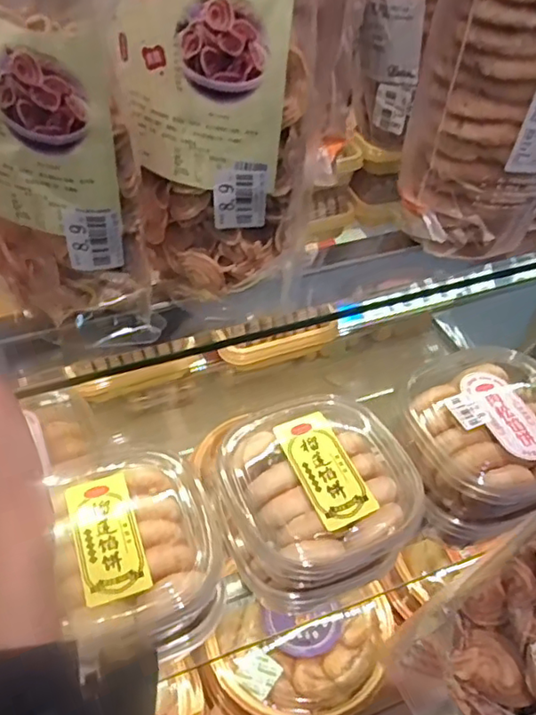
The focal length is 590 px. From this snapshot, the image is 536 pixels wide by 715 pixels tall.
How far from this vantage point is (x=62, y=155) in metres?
0.28

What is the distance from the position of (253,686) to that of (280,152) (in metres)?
0.60

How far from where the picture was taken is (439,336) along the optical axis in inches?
57.30

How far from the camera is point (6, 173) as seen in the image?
29.8 centimetres

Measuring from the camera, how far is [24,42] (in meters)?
0.25

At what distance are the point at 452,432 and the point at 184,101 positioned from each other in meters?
0.38

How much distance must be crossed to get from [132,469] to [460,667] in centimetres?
31.7

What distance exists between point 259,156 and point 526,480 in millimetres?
383

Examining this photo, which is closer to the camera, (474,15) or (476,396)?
(474,15)

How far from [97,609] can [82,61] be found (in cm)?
35.4

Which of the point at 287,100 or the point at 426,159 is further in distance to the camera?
the point at 426,159

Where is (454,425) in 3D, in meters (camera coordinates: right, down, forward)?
(0.177, 0.066, 0.559)

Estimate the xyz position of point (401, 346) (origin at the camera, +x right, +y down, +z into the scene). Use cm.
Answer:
(31.7, -2.2, 141.9)

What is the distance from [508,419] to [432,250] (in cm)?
19.9

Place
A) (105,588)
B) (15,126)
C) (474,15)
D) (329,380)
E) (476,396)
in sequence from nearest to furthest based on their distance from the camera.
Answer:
(15,126), (474,15), (105,588), (476,396), (329,380)

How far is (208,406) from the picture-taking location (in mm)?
1182

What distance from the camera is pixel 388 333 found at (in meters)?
1.40

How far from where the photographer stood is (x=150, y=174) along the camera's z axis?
0.36 meters

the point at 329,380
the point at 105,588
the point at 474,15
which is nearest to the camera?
the point at 474,15

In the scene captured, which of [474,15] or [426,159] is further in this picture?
[426,159]

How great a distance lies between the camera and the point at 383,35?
519 mm

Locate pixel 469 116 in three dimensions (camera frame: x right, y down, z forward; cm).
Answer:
(13.1, -15.6, 40.3)

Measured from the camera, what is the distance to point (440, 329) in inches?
56.77
